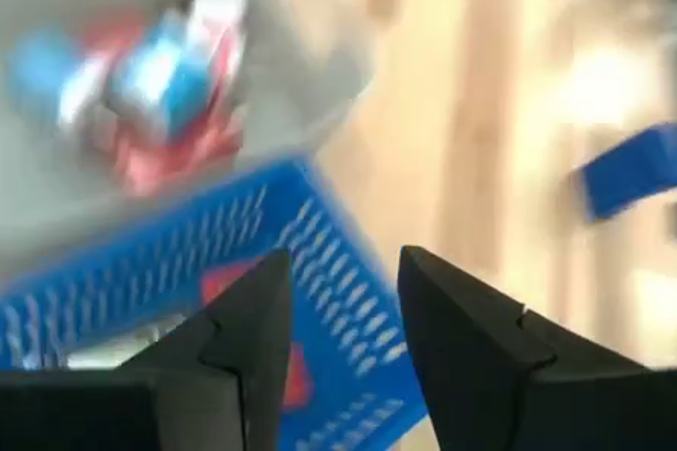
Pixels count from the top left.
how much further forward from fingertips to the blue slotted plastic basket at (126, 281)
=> Around 3.0 in
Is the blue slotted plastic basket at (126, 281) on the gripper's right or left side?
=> Left
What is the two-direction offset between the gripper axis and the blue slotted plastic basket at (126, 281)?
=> Left 3.3 in and down 2.0 in
